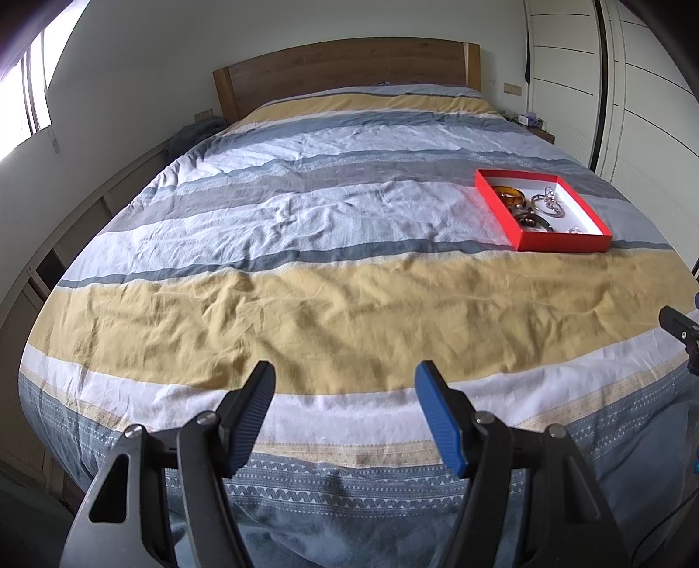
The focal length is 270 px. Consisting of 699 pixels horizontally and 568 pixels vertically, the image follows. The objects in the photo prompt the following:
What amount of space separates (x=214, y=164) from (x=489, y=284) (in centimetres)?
91.7

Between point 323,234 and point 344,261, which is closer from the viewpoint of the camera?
point 344,261

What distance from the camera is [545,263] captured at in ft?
0.928

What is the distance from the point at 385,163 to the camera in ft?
1.800

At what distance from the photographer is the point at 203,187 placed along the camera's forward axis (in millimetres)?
615

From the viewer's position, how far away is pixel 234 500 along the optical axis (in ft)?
0.460

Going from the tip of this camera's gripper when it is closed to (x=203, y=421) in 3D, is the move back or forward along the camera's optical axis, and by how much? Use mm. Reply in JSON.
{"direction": "back", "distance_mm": 63}

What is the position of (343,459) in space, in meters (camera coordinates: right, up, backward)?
(-0.002, -0.124, -0.175)

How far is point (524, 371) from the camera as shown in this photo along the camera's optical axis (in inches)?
7.87

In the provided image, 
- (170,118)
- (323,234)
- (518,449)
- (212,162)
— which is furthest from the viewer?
(170,118)

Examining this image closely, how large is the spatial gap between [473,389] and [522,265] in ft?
0.630

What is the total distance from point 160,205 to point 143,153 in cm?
125.8

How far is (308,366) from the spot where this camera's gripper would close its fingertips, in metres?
0.113

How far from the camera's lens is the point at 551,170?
1.682 ft

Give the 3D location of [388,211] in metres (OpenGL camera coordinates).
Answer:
(0.065, 0.128, -0.399)

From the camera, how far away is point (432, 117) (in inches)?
36.92

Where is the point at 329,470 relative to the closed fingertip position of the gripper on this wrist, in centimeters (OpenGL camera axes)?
(-1.1, -9.1, -3.1)

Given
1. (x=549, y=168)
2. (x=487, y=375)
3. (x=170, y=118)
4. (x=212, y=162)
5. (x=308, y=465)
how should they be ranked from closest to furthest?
(x=308, y=465) < (x=487, y=375) < (x=549, y=168) < (x=212, y=162) < (x=170, y=118)

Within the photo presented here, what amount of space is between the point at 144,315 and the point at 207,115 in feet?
6.537

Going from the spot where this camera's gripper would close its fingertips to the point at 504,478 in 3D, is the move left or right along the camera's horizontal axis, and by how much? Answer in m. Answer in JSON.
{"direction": "right", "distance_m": 0.040}

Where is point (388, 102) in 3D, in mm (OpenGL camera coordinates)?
(224, 1020, -1150)

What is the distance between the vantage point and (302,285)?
0.313 metres

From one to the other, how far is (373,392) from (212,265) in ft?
0.957

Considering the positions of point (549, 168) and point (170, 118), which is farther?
point (170, 118)

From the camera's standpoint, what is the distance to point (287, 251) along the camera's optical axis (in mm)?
359

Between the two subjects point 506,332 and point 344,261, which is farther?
point 344,261

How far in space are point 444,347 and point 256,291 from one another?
222 mm
